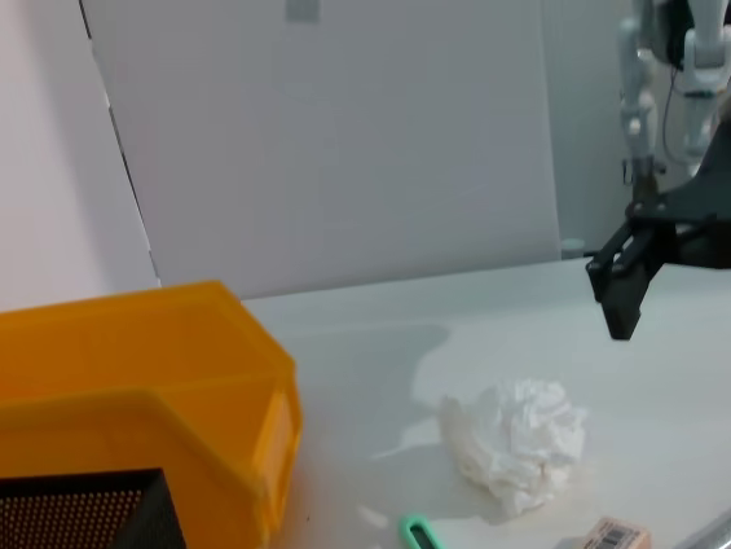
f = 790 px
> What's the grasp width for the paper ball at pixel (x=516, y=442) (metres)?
approximately 0.069 metres
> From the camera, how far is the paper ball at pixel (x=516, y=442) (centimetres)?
approximately 40.1 centimetres
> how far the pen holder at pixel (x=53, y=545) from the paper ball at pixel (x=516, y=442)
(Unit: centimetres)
approximately 22.5 centimetres
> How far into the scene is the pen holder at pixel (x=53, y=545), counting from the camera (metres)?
approximately 0.309 metres
